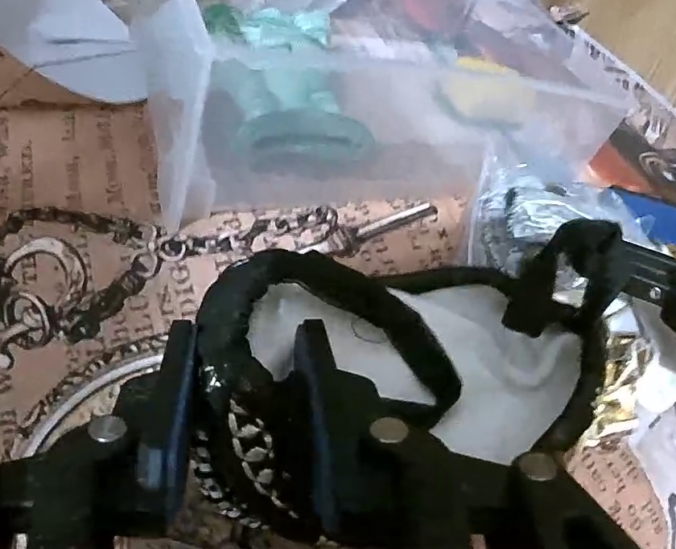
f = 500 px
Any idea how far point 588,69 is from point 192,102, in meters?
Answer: They're about 0.252 meters apart.
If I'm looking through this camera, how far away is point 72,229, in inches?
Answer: I'd estimate 6.3 inches.
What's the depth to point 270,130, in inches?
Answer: About 6.0 inches.
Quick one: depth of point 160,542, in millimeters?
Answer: It's 110 millimeters away.
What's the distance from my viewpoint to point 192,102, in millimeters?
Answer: 128 millimeters.
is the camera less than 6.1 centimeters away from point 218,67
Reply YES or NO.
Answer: NO
